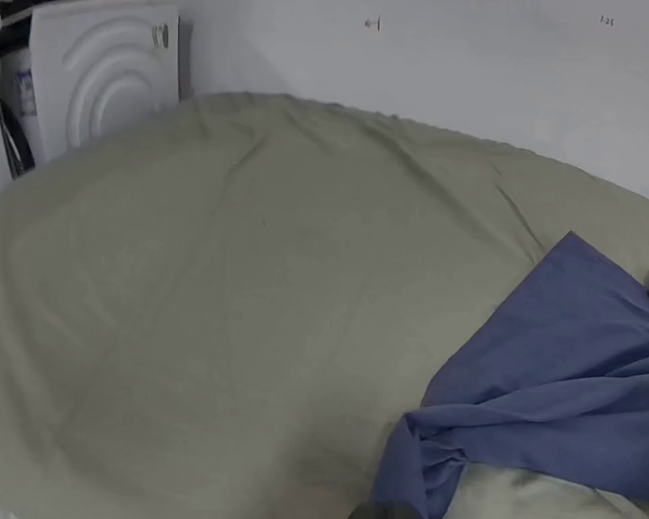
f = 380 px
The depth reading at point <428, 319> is 288 mm.
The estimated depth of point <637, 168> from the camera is 922 mm.
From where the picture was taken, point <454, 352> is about 264 mm away.
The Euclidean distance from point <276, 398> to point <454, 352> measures 133 mm.
